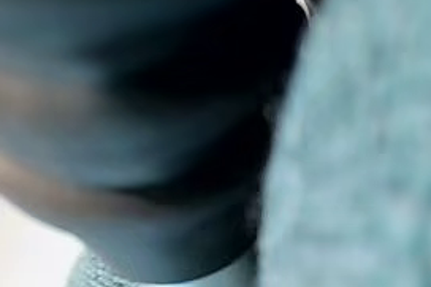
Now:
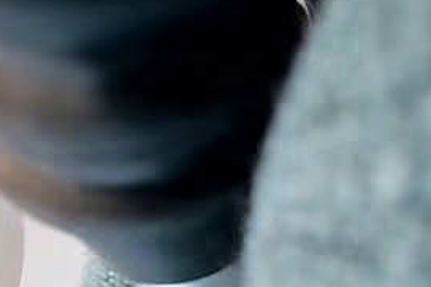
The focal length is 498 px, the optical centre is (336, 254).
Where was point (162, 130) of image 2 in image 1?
on the gripper
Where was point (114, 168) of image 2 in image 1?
on the gripper
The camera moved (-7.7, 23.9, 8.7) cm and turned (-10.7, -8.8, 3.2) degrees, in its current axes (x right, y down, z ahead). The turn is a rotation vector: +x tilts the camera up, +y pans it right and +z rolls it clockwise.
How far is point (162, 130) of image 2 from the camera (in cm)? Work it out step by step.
Same point in image 1: it moves with the camera, so can't triangulate
Estimated depth ≈ 6.3 cm
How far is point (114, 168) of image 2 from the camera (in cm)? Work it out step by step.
Same point in image 1: it moves with the camera, so can't triangulate
Estimated depth ≈ 6.6 cm
